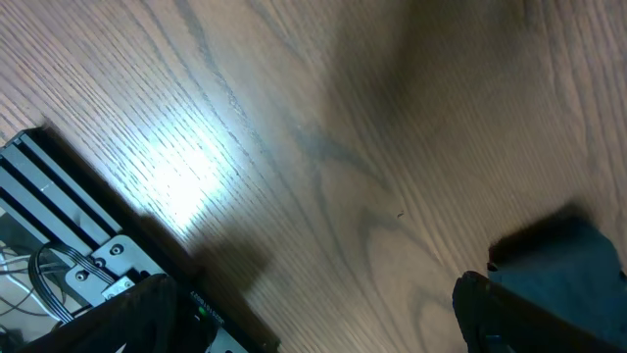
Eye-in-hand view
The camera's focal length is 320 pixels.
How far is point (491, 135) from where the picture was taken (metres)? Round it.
About 0.30 metres from the camera.
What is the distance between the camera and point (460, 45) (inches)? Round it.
The depth is 11 inches.
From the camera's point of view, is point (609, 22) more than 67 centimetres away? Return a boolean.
false
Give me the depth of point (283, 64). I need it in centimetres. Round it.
The depth is 27 centimetres.
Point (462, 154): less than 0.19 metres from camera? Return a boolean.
false
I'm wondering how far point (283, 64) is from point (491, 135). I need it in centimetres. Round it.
Straight line: 21 centimetres.
